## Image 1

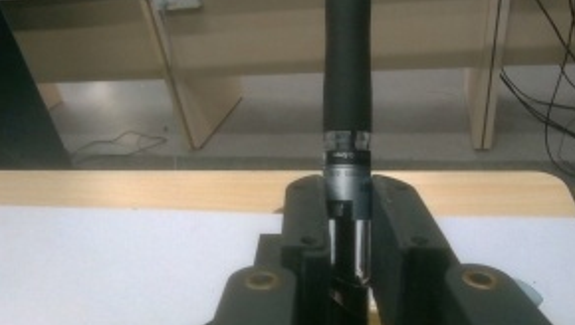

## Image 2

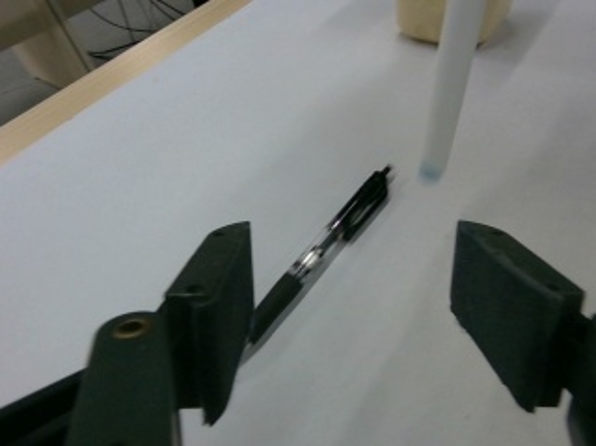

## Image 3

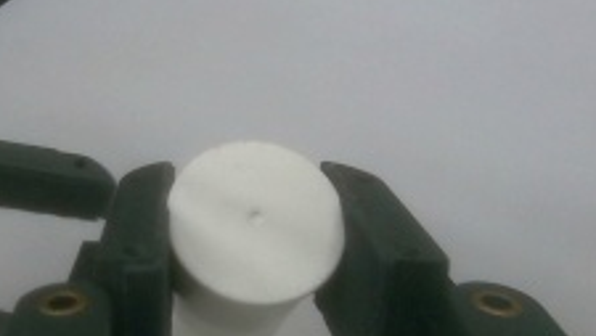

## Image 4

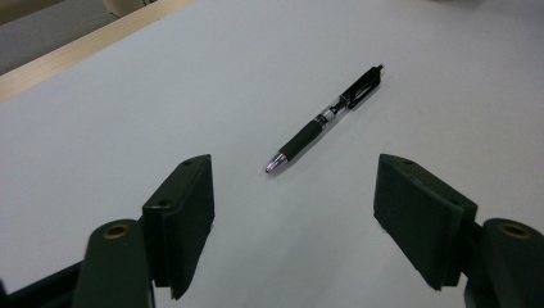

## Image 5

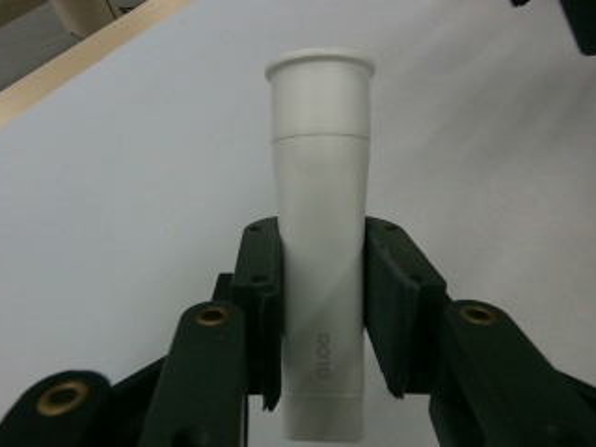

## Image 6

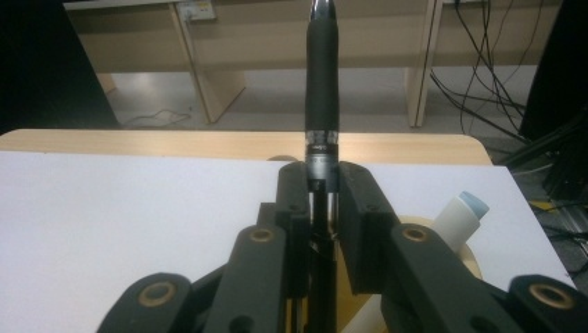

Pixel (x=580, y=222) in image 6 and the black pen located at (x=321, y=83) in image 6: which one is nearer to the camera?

black pen located at (x=321, y=83) in image 6

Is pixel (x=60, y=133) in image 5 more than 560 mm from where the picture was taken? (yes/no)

no

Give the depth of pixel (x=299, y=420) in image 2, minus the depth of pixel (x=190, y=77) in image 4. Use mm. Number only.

-100

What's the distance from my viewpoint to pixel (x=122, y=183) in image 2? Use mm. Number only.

287

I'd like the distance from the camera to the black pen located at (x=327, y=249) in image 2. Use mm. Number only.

221

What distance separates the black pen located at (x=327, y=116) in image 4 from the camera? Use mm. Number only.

219

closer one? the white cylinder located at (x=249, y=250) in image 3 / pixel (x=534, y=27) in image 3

white cylinder located at (x=249, y=250) in image 3

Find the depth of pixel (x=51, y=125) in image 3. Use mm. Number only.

317

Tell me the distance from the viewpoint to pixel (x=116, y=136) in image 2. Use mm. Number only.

324

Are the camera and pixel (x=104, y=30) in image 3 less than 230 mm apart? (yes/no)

no

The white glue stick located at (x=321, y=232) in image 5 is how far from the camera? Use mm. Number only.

81

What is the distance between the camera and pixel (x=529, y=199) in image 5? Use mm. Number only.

202

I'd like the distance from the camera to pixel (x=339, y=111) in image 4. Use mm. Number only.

226

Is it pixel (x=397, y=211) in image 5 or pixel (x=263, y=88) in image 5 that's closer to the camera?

pixel (x=397, y=211) in image 5

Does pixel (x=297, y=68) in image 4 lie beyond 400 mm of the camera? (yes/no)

no

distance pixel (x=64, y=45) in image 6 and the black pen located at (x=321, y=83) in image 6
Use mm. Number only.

1406

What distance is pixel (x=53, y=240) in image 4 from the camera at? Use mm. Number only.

178

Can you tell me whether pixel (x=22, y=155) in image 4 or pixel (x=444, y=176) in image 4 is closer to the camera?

pixel (x=444, y=176) in image 4

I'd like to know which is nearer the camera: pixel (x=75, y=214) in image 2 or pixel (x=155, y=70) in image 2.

pixel (x=75, y=214) in image 2

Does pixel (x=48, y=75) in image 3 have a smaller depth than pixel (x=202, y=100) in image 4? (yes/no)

no

